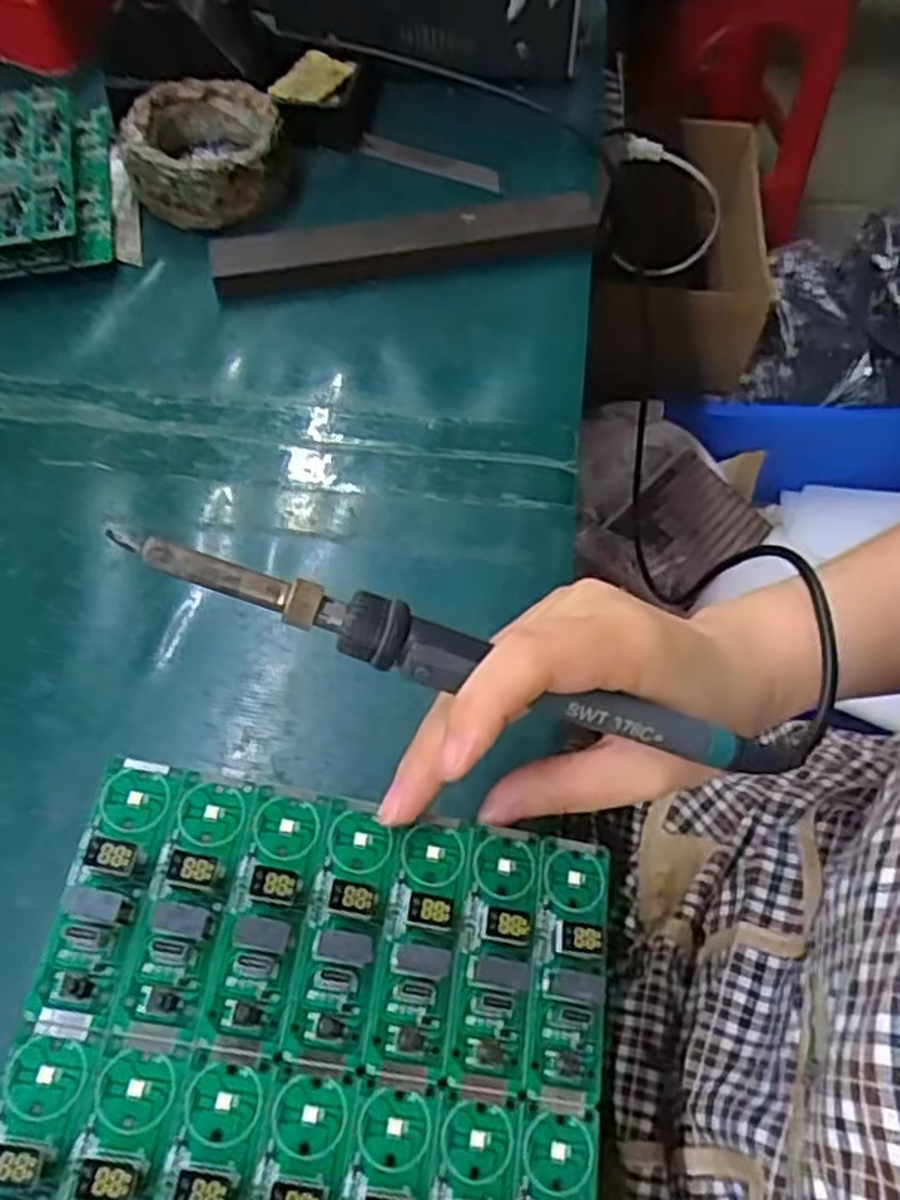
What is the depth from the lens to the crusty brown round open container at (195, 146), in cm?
47.9
